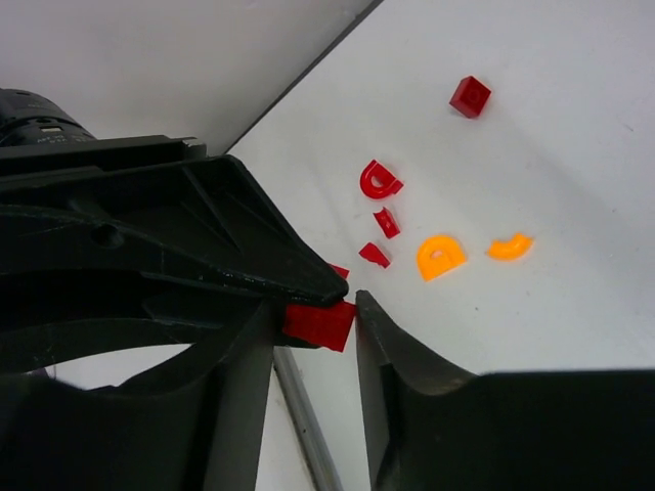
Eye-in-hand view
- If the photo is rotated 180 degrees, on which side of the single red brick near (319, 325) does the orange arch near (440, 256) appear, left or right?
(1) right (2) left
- 2
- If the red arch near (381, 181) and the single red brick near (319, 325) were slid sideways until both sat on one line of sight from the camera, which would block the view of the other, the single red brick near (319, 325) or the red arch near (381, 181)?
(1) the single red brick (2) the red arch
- 1
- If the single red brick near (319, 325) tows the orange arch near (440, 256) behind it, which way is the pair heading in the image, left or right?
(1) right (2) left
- 2
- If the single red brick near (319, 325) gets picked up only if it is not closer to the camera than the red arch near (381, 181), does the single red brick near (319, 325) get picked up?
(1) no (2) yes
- 1
